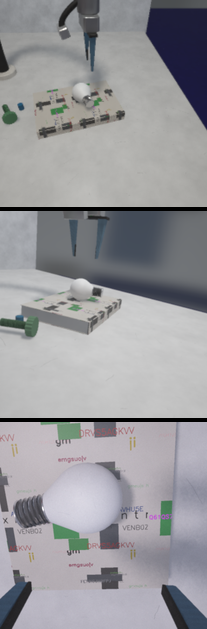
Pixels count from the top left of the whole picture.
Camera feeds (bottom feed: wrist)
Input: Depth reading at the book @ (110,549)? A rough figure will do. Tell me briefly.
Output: Approximately 21 centimeters.
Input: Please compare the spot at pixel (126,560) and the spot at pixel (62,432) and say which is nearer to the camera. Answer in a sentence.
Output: The spot at pixel (62,432) is the nearer one.
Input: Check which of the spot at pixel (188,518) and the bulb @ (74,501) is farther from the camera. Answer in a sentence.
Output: I'd go with the spot at pixel (188,518).
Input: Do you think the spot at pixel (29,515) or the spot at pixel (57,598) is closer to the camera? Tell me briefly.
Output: The spot at pixel (29,515), by the look of it.
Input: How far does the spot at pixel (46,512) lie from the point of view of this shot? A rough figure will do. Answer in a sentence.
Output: It's 16 centimeters away.
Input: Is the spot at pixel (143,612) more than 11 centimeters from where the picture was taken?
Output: Yes.
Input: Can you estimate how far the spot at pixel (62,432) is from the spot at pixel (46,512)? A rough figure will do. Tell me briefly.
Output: Best guess: 8 centimeters.
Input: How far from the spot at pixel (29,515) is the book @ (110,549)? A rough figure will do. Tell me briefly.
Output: roughly 9 centimeters
